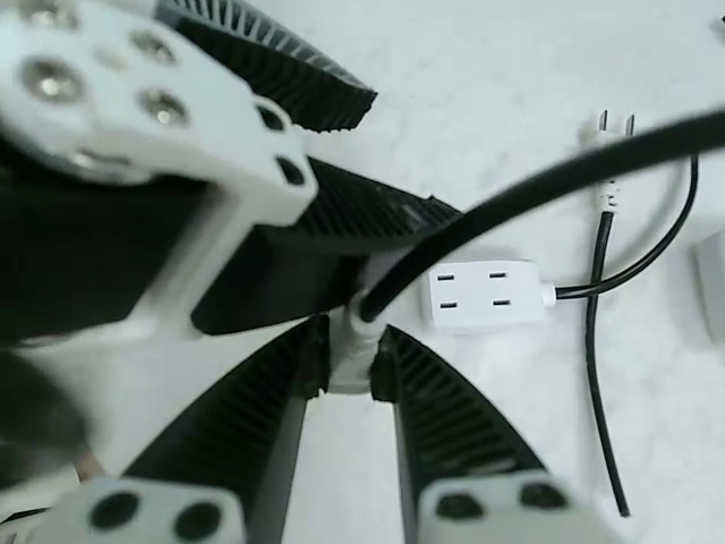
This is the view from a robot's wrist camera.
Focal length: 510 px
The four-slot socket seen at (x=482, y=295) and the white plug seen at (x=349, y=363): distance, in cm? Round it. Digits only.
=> 11
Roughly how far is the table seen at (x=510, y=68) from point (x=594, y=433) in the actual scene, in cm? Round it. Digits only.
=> 19
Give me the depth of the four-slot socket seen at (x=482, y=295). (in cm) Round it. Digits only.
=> 22
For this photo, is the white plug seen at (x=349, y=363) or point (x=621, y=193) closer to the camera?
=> white plug seen at (x=349, y=363)
